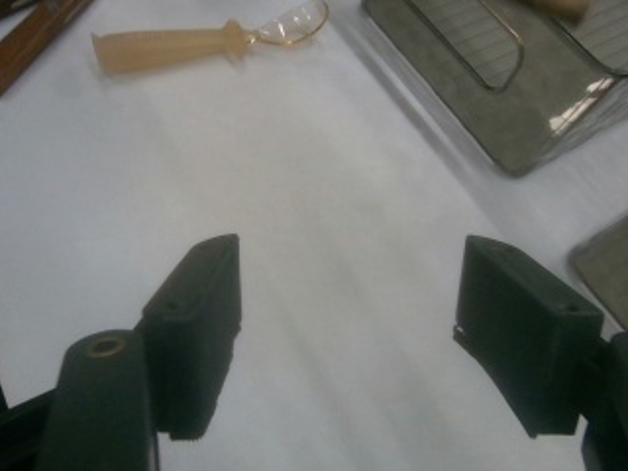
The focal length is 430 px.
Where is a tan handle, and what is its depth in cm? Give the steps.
Position in the image: (130, 52)
Endpoints: (96, 55), (246, 38)
Apparent size = √((246 − 96)² + (55 − 38)²) = 151 px
Physical size ≈ 7.9 cm
Depth = focal length × physical size ÷ apparent size = 430 × 7.9 ÷ 151 = 22.5 cm
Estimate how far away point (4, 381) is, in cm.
16.6
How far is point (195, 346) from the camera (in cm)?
7.0
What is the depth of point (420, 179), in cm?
22.1
